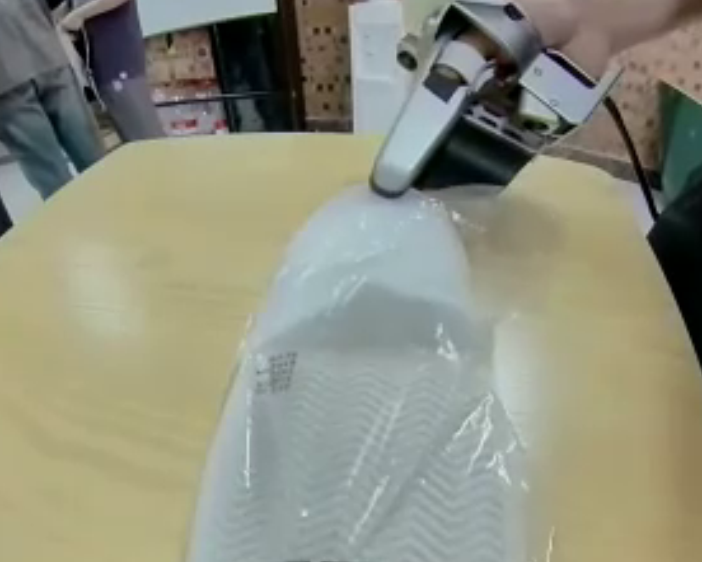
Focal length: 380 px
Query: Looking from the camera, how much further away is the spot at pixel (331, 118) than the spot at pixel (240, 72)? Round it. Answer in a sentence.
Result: From the viewpoint, the spot at pixel (331, 118) is farther than the spot at pixel (240, 72) by approximately 49 cm.
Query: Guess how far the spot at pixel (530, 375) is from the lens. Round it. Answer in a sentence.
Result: The spot at pixel (530, 375) lies at roughly 19 cm from the camera.
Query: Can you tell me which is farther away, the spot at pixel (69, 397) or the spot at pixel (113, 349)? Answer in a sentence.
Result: Comparing the spot at pixel (113, 349) and the spot at pixel (69, 397), the more distant object is the spot at pixel (113, 349).
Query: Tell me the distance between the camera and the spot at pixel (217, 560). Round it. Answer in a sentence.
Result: The spot at pixel (217, 560) appears at a camera distance of 11 cm.
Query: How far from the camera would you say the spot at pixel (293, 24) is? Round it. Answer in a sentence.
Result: The estimated depth of the spot at pixel (293, 24) from the camera is 232 cm.
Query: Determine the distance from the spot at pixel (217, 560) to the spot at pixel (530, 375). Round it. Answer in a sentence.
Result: The segment joining the spot at pixel (217, 560) and the spot at pixel (530, 375) has a length of 17 cm.
